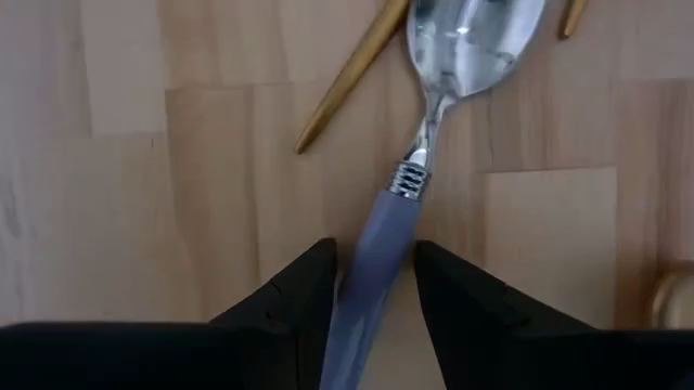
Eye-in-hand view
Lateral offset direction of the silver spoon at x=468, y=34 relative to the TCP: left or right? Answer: Easy: right.
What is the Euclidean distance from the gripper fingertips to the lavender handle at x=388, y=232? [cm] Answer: The gap is 1.6 cm.
